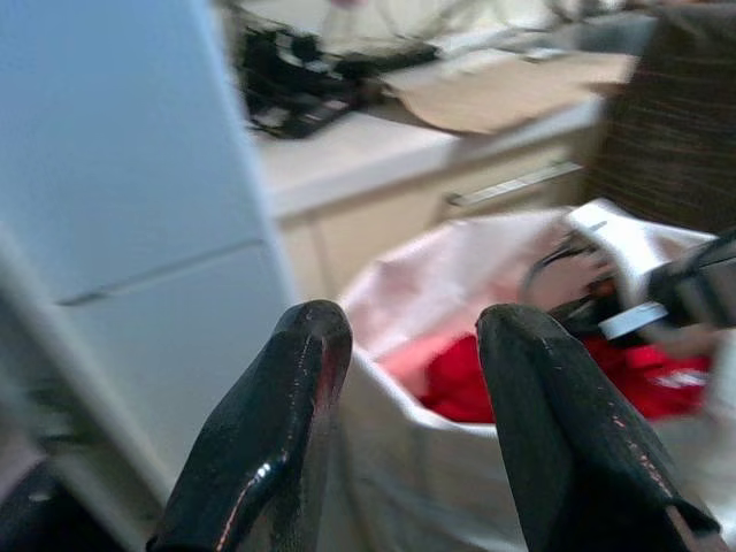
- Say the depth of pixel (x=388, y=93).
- ~74.1 centimeters
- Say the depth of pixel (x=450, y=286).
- ~54.9 centimeters
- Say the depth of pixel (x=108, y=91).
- ~22.3 centimeters
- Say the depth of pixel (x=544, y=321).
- ~8.5 centimeters
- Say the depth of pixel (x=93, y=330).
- ~27.5 centimeters
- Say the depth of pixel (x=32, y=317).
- ~25.4 centimeters
